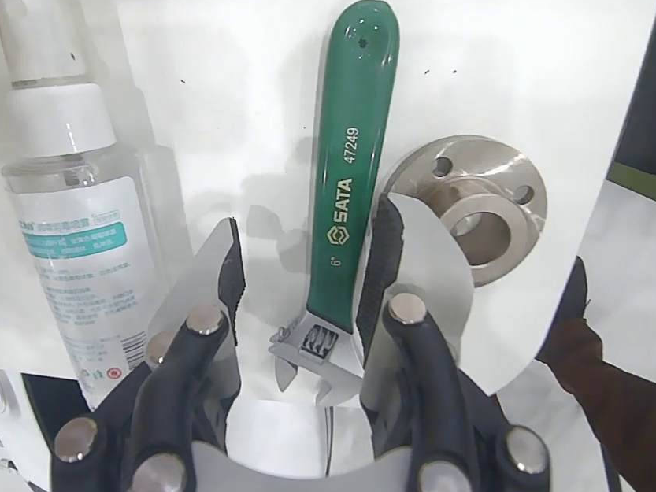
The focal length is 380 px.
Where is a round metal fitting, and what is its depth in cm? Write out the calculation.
Location: (483, 189)
Opposite edges: (427, 144), (529, 251)
Size in pixels = √((529 - 427)² + (251 - 144)²) = 148 px
Actual size ≈ 4.6 cm
Distance = focal length × actual size / size in pixels = 380 × 4.6 / 148 = 11.8 cm
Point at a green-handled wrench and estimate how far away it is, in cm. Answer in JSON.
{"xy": [361, 61], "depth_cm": 11.1}
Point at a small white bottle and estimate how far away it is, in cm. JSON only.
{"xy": [77, 191], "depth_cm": 10.6}
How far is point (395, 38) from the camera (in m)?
0.11
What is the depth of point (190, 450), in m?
0.06
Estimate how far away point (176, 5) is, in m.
0.12
